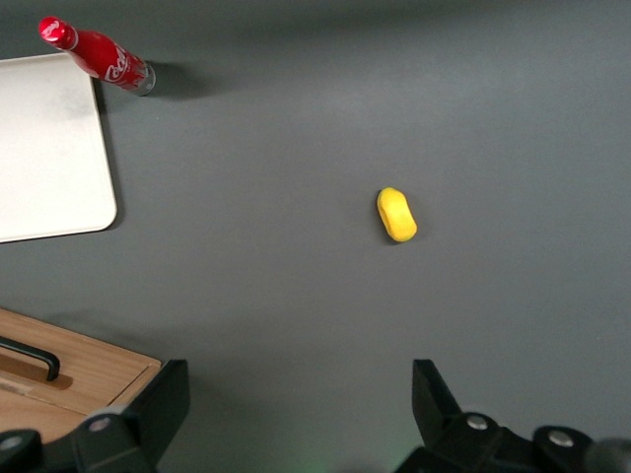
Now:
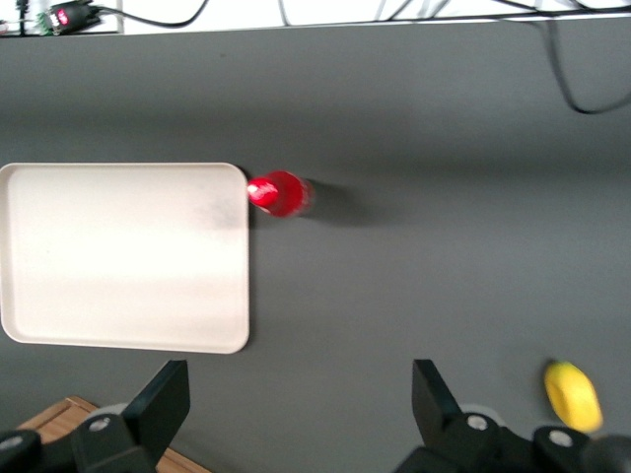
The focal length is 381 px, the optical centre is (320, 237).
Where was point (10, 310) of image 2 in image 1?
out of view
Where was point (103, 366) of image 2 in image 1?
out of view
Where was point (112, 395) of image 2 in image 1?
[3, 290]
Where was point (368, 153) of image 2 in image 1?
[193, 29]
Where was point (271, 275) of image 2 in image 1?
[128, 153]
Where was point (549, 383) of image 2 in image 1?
[380, 209]
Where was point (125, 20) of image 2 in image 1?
out of view
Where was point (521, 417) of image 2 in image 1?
[363, 245]
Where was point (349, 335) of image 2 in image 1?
[206, 197]
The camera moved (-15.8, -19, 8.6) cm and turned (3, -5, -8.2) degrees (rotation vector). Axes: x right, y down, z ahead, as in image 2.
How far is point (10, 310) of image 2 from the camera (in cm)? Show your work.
In image 1: out of view, so can't triangulate
Estimated depth ≈ 57.0 cm
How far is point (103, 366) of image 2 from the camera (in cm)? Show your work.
In image 1: out of view, so can't triangulate
Estimated depth ≈ 56.5 cm
